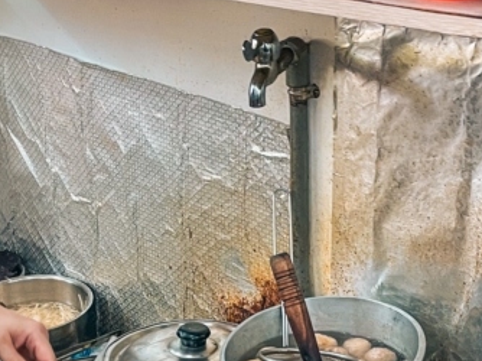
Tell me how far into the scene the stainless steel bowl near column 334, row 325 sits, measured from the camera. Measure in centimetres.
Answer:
around 148.5 centimetres
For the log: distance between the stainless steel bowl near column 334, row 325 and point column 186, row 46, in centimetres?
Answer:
around 41.2 centimetres
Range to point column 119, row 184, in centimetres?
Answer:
around 187.4 centimetres
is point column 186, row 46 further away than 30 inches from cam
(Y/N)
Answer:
Y
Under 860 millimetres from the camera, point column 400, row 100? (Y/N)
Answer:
N
